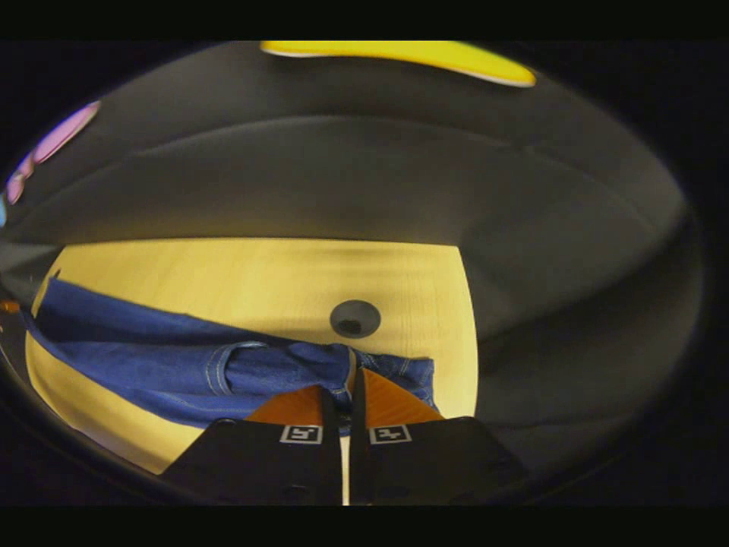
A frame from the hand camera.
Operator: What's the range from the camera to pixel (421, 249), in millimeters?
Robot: About 342 millimeters
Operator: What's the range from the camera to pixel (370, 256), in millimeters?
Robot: About 325 millimeters
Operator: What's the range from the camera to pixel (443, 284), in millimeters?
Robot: About 318 millimeters
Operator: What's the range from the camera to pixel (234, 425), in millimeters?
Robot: About 56 millimeters
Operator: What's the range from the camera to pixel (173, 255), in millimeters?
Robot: About 289 millimeters
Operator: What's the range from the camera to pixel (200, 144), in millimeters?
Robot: About 125 millimeters
